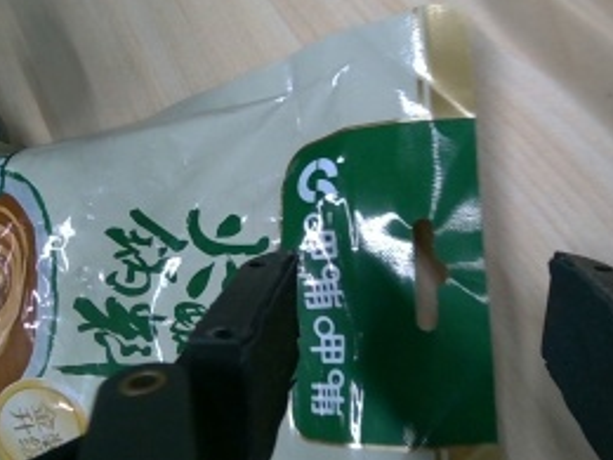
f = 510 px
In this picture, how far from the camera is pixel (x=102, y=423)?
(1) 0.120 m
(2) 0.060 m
(2) 0.060 m
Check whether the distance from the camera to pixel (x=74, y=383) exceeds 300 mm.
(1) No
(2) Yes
(1) No
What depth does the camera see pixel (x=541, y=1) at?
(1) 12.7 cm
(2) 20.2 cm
(1) 12.7 cm
